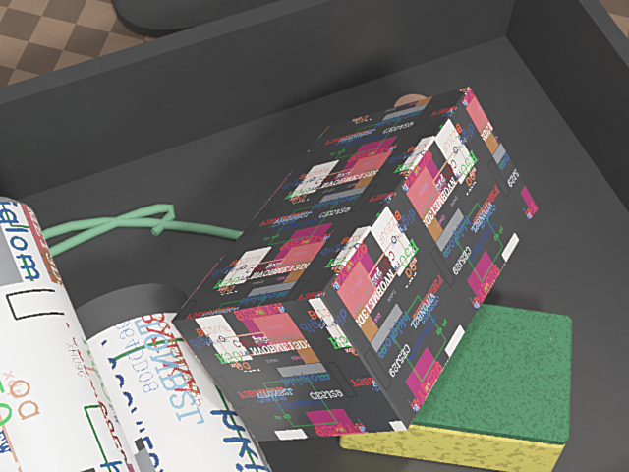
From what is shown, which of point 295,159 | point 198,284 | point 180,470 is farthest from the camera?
point 295,159

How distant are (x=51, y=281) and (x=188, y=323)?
0.05 meters

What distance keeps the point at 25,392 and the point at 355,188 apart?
14.3 cm

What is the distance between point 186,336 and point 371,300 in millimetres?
76

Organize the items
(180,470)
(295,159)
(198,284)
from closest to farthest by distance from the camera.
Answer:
(180,470) → (198,284) → (295,159)

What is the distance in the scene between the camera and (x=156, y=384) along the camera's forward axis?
1.711ft

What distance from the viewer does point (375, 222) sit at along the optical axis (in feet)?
1.57

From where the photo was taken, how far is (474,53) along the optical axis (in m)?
0.71

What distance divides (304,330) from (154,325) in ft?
0.30

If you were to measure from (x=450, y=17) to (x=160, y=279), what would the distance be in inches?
7.82

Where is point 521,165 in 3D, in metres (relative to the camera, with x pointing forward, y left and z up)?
(0.672, -0.103, 0.035)

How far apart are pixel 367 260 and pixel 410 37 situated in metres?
0.24

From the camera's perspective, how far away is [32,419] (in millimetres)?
460

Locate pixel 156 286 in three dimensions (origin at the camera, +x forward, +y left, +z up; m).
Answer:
(0.552, 0.064, -0.021)

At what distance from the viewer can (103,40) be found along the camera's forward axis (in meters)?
0.70

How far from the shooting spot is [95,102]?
0.61 m

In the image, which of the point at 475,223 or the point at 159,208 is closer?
the point at 475,223

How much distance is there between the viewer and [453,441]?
22.15 inches

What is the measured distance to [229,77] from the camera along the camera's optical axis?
64.0 cm

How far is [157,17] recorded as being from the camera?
0.70 m

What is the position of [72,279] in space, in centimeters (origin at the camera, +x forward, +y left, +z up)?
(62.2, 11.1, -2.0)

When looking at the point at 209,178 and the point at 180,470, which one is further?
the point at 209,178
